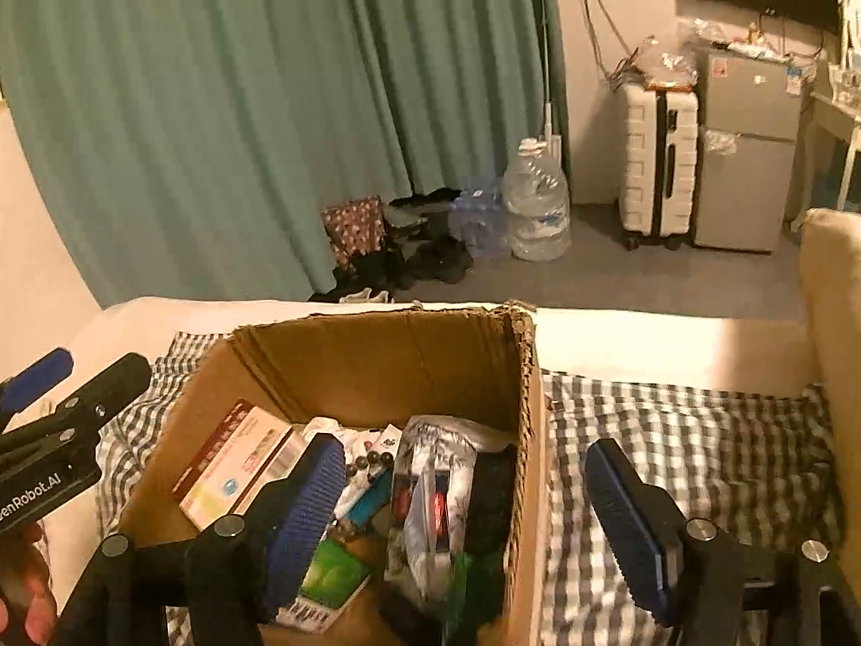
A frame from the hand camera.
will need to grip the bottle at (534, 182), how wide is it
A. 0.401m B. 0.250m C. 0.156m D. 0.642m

B

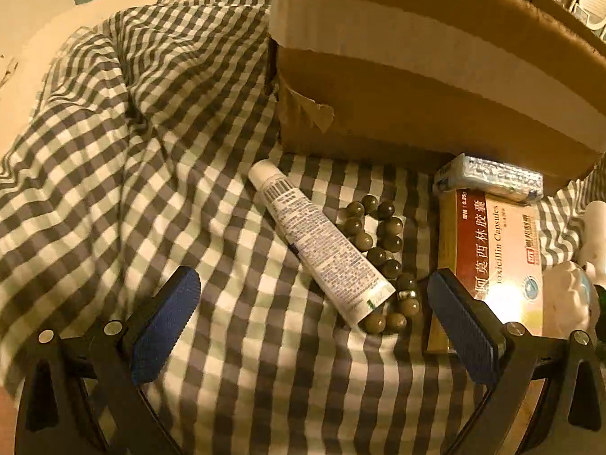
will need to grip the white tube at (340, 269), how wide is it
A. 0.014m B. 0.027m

B

